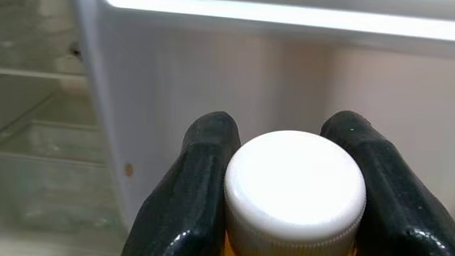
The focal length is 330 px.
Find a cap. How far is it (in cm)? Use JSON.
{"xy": [296, 190], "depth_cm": 6.3}
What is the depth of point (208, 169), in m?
0.067
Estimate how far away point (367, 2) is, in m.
0.188
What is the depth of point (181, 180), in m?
0.064
